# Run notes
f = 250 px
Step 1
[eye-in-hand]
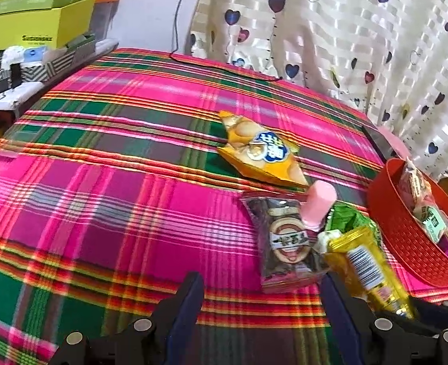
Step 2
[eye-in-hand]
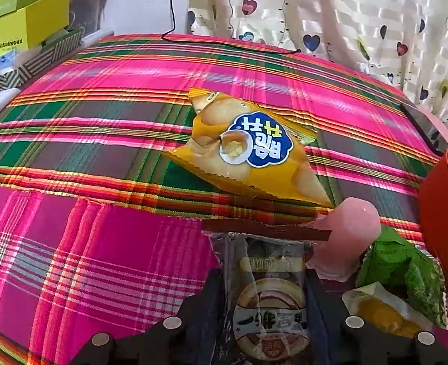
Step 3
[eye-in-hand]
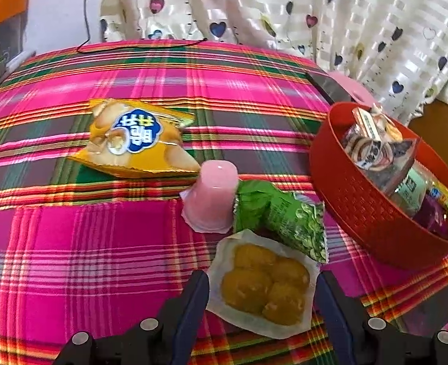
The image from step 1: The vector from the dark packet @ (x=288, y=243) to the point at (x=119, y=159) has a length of 19.0 centimeters.
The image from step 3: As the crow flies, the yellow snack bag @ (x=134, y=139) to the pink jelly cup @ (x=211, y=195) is 7.0 centimeters.
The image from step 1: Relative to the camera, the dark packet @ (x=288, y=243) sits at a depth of 19.2 centimeters.
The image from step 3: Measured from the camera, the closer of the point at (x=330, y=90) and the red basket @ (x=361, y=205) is the red basket @ (x=361, y=205).
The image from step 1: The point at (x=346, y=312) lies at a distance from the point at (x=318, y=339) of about 11.2 centimeters.
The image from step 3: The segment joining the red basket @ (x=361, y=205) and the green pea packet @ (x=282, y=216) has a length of 7.6 centimeters.
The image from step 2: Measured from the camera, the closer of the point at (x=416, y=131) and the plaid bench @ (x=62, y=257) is the plaid bench @ (x=62, y=257).
